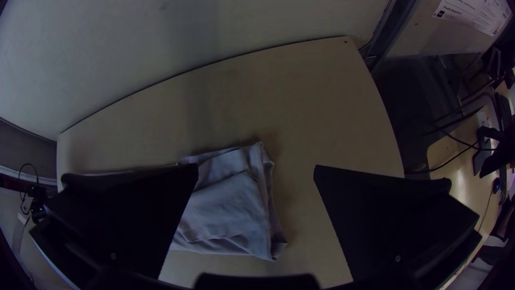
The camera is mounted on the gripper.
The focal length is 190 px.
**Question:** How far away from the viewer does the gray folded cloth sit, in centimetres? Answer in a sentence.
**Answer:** From the lens, the gray folded cloth is about 29 centimeters away.

